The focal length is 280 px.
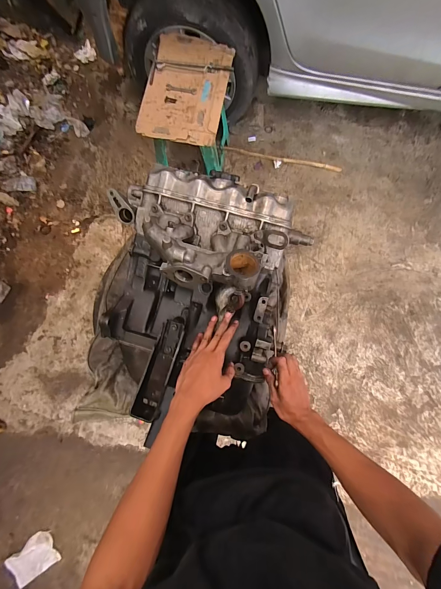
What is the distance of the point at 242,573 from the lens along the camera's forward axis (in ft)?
0.87

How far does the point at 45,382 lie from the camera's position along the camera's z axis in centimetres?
125.2

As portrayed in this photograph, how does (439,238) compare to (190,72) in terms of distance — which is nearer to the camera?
(190,72)

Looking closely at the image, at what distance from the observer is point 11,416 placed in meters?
1.22

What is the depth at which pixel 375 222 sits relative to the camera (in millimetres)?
1382

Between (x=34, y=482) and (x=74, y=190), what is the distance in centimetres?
132.5

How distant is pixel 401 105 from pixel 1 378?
2.02 m

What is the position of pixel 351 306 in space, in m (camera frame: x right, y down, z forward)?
(0.613, 0.056, 1.328)

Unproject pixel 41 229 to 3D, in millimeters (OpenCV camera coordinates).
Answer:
(-855, -311, 1360)

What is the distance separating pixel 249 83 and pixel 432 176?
100.7 cm

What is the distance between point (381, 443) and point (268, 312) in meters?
1.00

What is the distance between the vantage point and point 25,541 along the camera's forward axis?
1.14 meters

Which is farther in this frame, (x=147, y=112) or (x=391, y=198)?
(x=391, y=198)

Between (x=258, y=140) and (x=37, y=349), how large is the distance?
4.854ft

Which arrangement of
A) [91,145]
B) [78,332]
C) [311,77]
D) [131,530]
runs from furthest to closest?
[91,145]
[78,332]
[311,77]
[131,530]

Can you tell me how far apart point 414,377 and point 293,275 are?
2.283ft

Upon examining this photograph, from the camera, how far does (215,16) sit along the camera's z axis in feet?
3.29

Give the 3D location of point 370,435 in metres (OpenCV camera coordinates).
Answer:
(0.632, 0.597, 1.200)

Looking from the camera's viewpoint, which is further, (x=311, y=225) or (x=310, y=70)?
(x=311, y=225)

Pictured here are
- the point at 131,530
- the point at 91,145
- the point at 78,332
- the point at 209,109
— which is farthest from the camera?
the point at 91,145

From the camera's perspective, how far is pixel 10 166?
1.37 meters

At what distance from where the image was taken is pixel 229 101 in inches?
50.26

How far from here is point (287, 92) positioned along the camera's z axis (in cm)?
116.2
